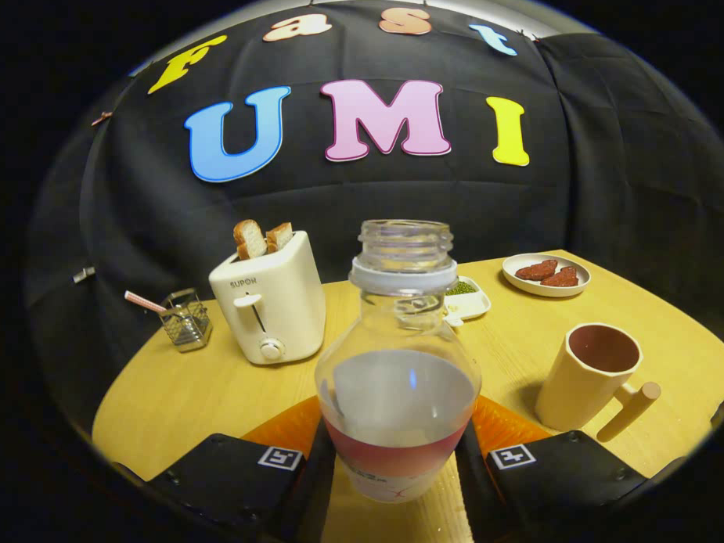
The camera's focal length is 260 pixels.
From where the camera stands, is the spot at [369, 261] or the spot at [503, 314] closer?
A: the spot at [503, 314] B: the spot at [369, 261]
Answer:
B
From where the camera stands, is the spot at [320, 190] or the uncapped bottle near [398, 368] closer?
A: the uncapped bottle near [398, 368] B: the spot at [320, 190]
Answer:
A
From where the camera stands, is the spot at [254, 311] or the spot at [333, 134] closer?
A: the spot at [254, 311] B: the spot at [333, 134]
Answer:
A
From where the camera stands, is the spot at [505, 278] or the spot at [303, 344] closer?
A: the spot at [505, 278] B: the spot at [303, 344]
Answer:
B
